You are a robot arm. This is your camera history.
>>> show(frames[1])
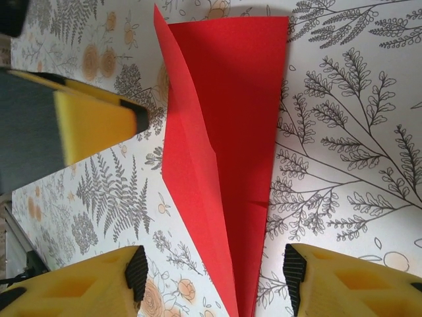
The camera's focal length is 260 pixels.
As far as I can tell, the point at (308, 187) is 13 centimeters from the camera.
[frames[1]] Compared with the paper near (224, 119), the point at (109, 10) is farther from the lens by 10 centimeters.
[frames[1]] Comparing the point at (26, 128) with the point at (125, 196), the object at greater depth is the point at (125, 196).
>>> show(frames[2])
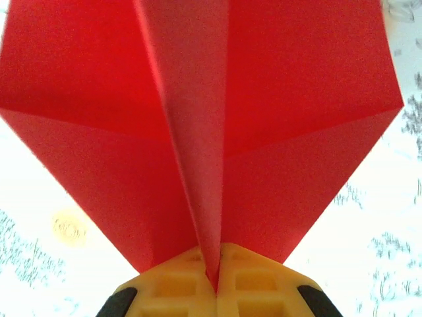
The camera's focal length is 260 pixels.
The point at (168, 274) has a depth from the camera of 7 centimeters.
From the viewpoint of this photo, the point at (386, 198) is 14 centimeters away.
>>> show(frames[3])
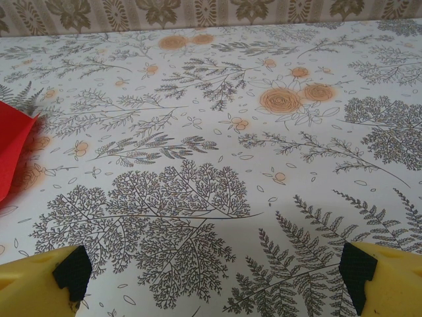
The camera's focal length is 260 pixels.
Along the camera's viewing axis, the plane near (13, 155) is 22 centimeters out.
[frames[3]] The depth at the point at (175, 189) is 20 centimeters.
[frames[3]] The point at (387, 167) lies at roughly 20 centimeters from the camera.
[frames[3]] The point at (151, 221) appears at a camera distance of 18 centimeters.
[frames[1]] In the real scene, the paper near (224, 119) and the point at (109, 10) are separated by 19 centimeters, point to point.
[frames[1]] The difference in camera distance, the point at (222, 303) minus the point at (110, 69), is -8 centimeters.
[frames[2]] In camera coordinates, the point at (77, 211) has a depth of 17 centimeters.
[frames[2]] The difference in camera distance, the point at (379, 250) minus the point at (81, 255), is -3 centimeters.
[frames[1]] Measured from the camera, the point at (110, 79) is 26 centimeters away.
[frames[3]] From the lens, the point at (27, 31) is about 42 centimeters away.
